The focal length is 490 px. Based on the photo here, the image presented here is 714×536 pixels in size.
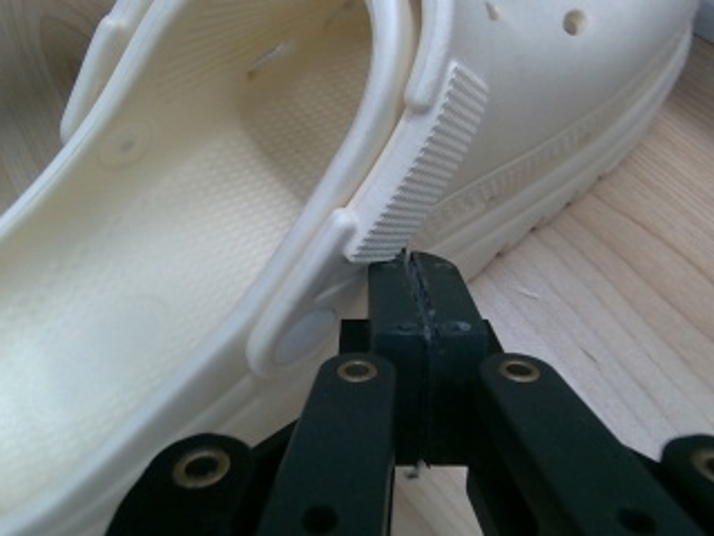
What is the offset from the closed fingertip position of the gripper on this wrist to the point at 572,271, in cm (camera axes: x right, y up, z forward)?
(5.8, 0.5, 4.4)

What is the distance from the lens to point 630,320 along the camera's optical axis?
0.483 ft

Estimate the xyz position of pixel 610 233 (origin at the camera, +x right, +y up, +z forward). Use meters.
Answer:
(0.085, 0.012, 0.159)

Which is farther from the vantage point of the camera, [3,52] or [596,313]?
[3,52]

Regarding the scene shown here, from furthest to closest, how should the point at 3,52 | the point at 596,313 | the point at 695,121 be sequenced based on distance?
the point at 3,52, the point at 695,121, the point at 596,313

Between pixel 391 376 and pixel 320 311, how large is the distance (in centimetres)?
1.9

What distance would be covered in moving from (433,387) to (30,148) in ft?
0.703

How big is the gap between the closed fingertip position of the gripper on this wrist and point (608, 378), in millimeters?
74

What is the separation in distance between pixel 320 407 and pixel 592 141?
0.390 feet

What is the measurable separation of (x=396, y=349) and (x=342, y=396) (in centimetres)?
1.5

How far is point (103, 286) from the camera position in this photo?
0.137 m

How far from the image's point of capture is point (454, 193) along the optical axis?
10.5 cm

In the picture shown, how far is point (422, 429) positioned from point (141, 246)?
0.101 m

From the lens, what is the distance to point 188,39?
12.1cm

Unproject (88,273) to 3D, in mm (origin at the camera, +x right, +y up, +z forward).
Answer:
(-75, -2, 137)

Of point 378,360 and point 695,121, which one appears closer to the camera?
point 378,360

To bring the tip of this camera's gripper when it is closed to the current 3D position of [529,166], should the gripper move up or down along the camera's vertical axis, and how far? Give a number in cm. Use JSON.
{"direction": "up", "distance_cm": 3.4}

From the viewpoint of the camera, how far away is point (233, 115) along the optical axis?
15.1 centimetres

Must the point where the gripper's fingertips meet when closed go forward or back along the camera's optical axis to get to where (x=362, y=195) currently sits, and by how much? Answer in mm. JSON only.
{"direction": "back", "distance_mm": 30}

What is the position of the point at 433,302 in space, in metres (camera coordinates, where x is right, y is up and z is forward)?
(0.014, -0.006, 0.085)

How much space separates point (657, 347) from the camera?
0.469 ft

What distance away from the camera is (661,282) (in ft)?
0.494

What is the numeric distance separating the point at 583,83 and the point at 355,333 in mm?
85

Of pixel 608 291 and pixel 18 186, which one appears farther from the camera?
pixel 18 186

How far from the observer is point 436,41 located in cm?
7.5

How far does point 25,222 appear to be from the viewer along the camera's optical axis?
0.421 feet

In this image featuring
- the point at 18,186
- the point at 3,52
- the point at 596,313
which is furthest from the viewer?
the point at 3,52
